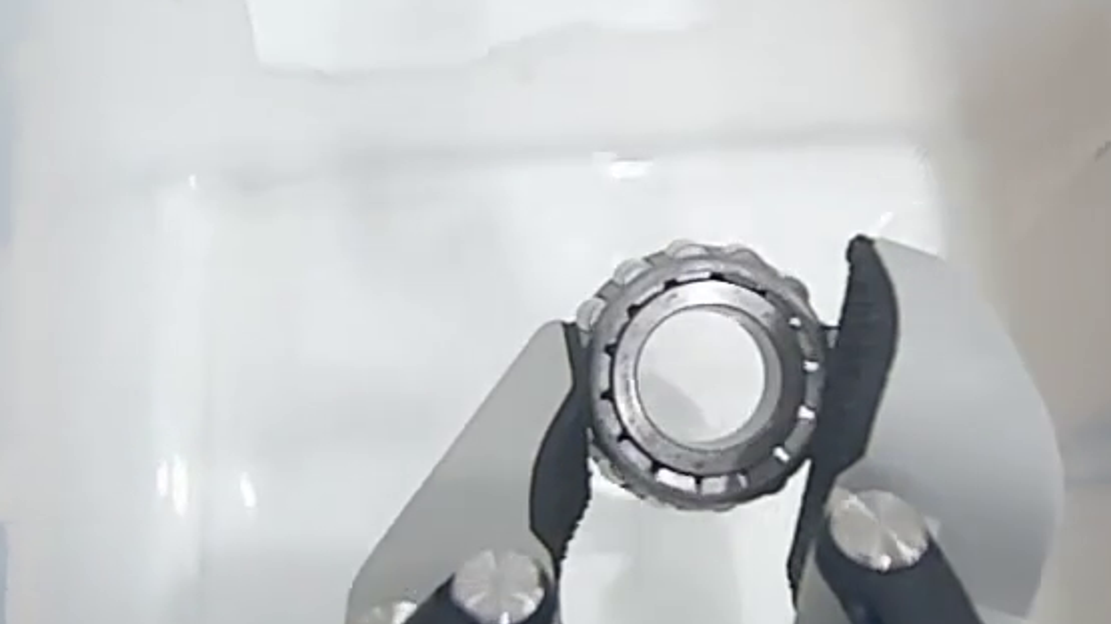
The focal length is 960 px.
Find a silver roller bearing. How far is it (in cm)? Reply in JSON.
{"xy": [745, 295], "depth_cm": 12.7}
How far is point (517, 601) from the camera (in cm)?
8.5
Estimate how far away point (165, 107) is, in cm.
18.4
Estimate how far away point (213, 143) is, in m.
0.198
